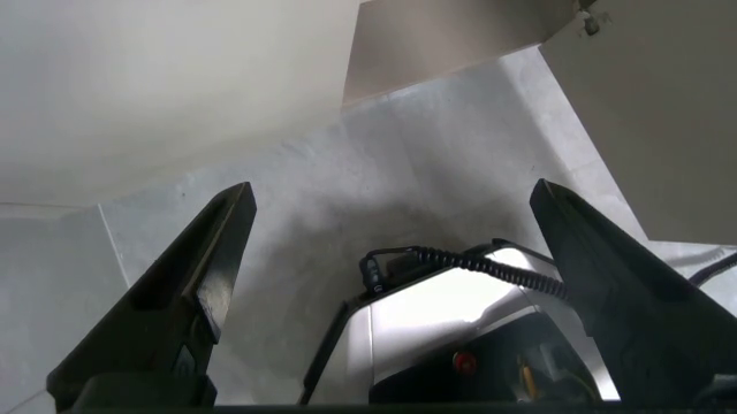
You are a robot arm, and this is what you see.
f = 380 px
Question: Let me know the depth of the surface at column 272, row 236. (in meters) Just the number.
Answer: 0.668

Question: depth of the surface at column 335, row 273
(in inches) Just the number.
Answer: 27.1

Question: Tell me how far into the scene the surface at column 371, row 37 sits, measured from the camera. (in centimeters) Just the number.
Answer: 56.5

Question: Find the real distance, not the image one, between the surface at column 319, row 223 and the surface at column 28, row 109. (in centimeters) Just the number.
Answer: 47.2

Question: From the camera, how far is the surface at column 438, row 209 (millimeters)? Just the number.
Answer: 715

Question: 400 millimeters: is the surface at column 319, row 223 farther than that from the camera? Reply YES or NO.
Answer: YES

